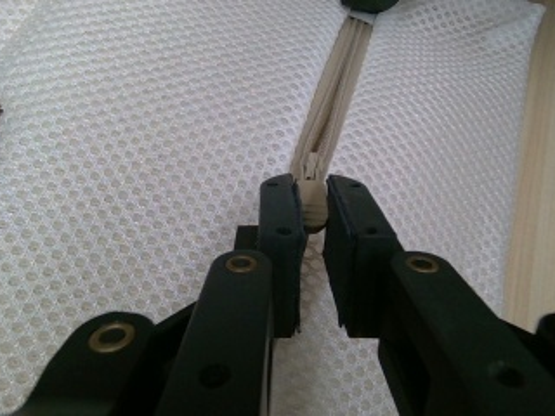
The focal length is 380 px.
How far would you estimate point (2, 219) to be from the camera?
113mm

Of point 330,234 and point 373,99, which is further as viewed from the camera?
point 373,99

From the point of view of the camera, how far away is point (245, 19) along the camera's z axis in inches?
6.18

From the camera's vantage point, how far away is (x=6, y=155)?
119mm

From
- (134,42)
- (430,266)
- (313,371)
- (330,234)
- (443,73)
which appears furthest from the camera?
(443,73)

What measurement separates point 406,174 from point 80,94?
12.3cm

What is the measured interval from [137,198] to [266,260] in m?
0.071

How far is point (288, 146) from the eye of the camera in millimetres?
140

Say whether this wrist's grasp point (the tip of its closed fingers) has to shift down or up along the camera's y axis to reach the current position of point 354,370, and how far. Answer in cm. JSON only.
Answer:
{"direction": "down", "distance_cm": 5.0}

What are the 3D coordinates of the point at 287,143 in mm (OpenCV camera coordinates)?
(4, -24, 140)

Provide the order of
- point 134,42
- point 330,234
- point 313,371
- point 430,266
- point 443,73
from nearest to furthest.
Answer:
point 430,266
point 330,234
point 313,371
point 134,42
point 443,73

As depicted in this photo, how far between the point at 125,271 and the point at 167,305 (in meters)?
0.017

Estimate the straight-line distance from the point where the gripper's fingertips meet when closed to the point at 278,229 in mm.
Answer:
36

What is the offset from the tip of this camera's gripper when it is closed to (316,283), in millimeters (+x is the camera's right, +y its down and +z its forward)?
(1, 22, 10)

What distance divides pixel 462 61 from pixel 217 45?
0.364 feet

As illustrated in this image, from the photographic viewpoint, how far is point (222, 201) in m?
0.129

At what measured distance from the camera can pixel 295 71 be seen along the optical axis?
0.497ft

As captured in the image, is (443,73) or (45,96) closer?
(45,96)

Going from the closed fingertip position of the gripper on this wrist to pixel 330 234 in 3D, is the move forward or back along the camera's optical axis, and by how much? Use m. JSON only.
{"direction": "back", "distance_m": 0.018}

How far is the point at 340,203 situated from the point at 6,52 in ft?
0.421

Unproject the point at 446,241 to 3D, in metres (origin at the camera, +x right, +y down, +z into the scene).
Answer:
(0.063, 0.013, 0.139)

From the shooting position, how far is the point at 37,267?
0.111 metres

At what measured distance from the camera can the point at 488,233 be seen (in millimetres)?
143

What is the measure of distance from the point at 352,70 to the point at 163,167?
0.286 feet

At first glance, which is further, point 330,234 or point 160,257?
point 160,257

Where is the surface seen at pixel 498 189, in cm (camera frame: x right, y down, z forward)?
(9.0, -0.7, 15.1)

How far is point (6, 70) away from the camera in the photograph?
0.421 feet
